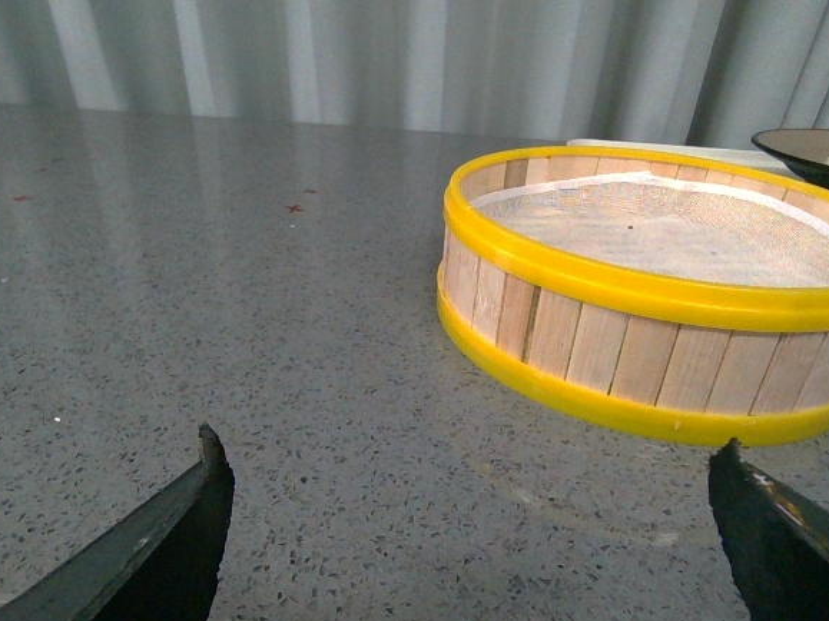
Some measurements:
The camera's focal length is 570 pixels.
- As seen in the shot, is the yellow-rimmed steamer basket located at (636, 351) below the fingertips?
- No.
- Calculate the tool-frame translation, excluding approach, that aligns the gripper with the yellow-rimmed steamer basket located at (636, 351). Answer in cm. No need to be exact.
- 7 cm right; 4 cm down.
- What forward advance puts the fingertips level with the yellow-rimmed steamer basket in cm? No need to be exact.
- 11 cm.
